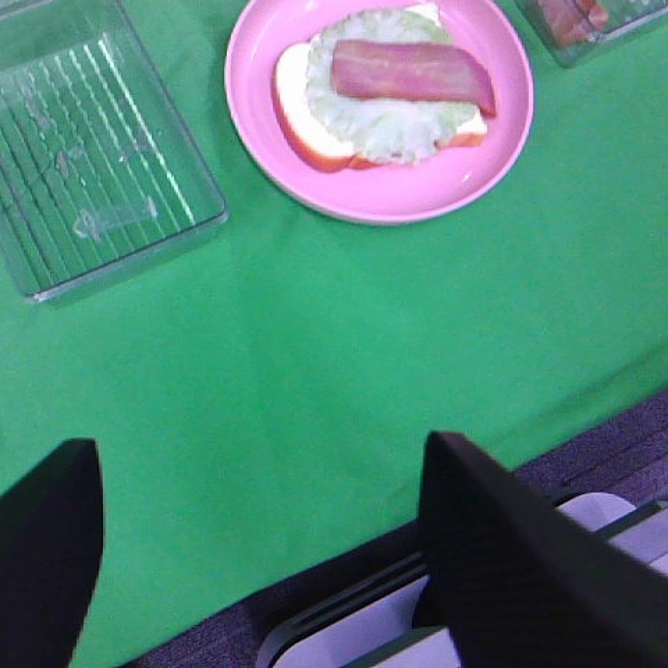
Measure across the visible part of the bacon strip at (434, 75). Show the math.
Actual size: about 11.4 cm
Edges: (332, 62), (490, 83)
Apparent size = sqrt((490 - 332)^2 + (83 - 62)^2) = 159 px
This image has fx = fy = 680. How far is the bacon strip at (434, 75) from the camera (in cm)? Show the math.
Distance = focal length * actual size / apparent size = 680 * 11.4 / 159 = 48.8 cm
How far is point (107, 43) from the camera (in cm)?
48.9
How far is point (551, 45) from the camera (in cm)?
51.8
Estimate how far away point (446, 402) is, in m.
0.447
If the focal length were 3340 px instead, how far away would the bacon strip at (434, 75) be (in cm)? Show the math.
Distance = focal length * actual size / apparent size = 3340 * 11.4 / 159 = 239.5 cm
